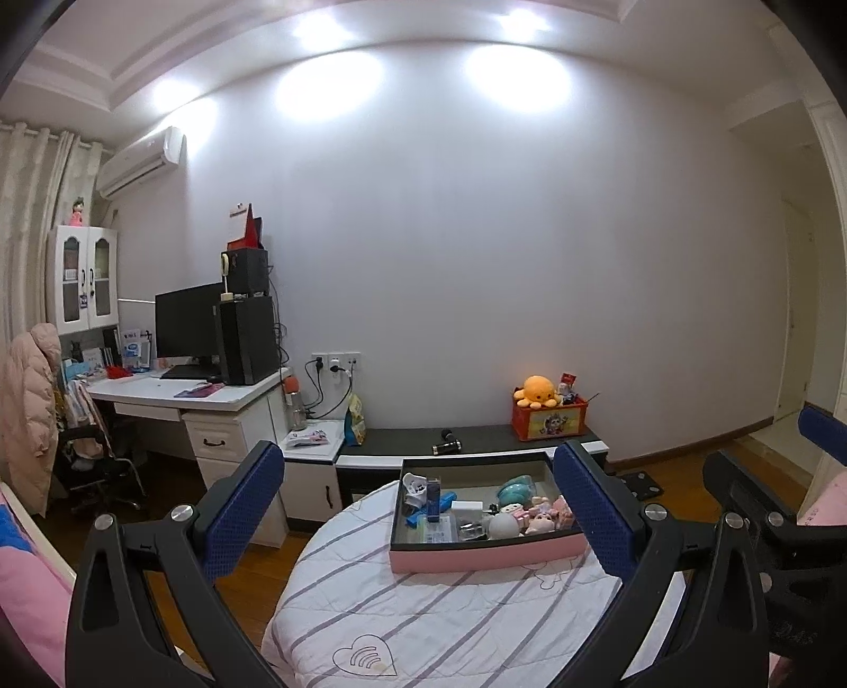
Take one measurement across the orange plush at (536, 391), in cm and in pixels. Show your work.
Real size ≈ 14.9 cm
Opposite edges: (534, 375), (539, 409)
Apparent size = √((539 - 534)² + (409 - 375)²) = 34 px
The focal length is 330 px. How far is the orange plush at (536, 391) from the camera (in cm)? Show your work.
Distance from the camera = focal length × real size / apparent size = 330 × 14.9 / 34 = 144.6 cm
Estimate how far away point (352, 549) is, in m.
0.413
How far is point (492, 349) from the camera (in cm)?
151.6
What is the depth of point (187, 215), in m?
1.453
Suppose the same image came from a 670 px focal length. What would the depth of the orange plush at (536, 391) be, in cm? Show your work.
Distance from the camera = focal length × real size / apparent size = 670 × 14.9 / 34 = 293.6 cm
